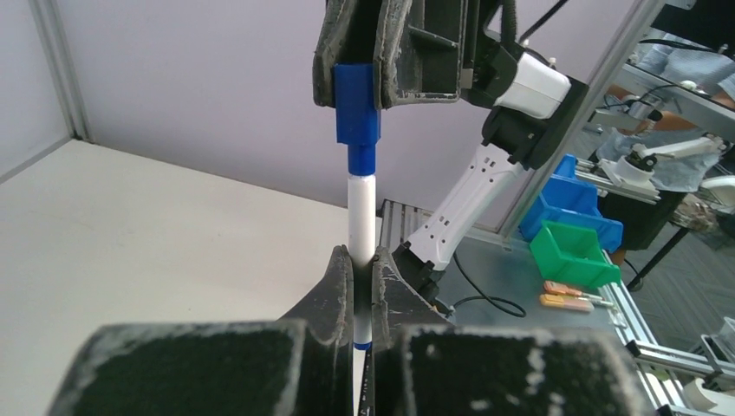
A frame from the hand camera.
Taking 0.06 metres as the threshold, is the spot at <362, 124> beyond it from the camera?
Yes.
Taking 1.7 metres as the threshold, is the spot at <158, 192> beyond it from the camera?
No.
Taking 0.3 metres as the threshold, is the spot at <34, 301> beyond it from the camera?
Yes.
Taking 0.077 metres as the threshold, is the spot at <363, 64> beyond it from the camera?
Yes.
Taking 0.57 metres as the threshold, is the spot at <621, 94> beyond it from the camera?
Yes.
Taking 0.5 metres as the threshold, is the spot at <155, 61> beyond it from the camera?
Yes.
